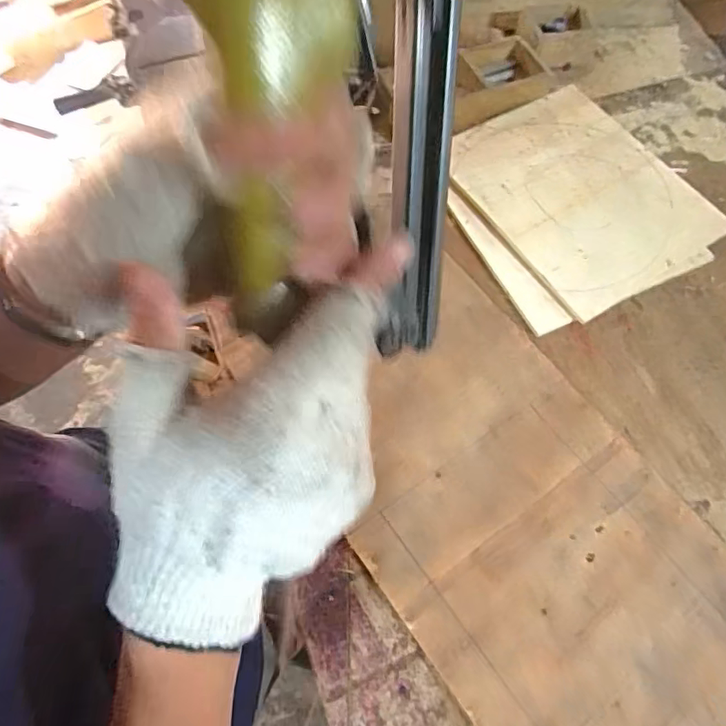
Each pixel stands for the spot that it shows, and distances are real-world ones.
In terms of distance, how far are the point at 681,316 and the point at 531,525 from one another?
15.20 inches

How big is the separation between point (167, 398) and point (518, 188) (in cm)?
74.9

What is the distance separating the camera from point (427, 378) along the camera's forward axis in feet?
2.26

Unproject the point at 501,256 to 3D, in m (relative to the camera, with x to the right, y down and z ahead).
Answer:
(0.202, -0.155, 0.760)

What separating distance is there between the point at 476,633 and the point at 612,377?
373 millimetres

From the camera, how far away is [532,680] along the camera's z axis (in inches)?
21.69

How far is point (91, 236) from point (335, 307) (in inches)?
3.42

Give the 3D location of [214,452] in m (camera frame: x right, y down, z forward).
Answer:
(-0.053, 0.032, 0.189)

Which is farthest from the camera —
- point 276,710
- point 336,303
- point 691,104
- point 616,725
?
point 276,710

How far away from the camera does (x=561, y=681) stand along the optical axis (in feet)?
1.81

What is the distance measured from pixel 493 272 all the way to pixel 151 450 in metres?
0.65

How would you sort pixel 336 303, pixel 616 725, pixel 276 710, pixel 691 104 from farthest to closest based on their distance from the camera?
pixel 276 710
pixel 691 104
pixel 616 725
pixel 336 303

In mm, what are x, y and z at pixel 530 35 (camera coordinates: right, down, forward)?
(291, -568, 898)

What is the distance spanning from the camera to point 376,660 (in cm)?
56.8

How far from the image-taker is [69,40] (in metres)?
1.82

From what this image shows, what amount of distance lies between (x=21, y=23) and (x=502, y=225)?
2.23m

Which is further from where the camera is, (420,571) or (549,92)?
(549,92)

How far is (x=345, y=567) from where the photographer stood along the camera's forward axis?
60.5 centimetres

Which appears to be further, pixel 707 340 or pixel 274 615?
pixel 707 340

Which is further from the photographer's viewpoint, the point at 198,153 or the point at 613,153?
the point at 613,153

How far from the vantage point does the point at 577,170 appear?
820 millimetres

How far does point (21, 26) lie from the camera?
201.8 cm

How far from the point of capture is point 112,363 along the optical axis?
1.49 m
